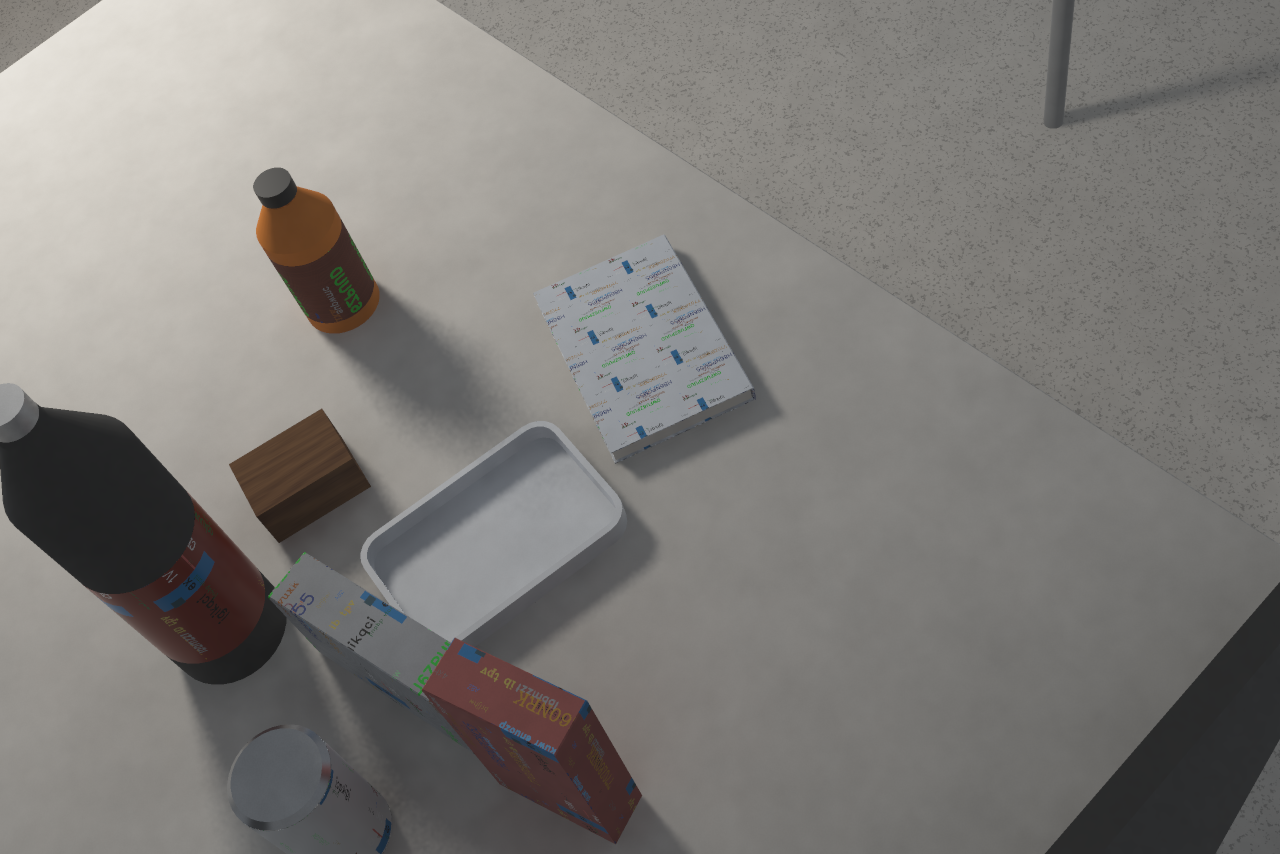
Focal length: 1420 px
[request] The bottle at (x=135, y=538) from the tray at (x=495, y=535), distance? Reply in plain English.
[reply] My estimate is 274 mm.
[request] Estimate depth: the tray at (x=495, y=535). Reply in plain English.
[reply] The depth is 1061 mm.
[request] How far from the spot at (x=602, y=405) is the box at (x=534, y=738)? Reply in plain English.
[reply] Approximately 356 mm.
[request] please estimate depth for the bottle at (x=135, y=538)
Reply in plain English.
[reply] The depth is 877 mm.
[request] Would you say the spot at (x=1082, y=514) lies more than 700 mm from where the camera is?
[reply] Yes.
